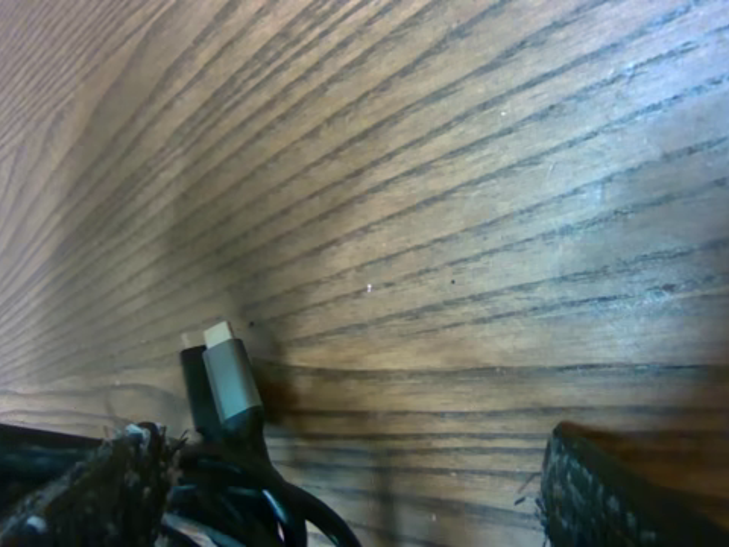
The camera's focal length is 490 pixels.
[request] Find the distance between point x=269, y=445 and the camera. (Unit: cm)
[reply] 14.8 centimeters.
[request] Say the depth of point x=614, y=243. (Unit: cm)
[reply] 8.9 centimeters.
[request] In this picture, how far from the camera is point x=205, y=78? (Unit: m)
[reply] 0.154 meters.
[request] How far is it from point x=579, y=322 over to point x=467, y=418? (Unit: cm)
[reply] 3.3 centimeters.
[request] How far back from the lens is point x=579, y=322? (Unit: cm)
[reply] 9.3 centimeters.
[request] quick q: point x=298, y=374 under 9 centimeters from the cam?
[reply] No.
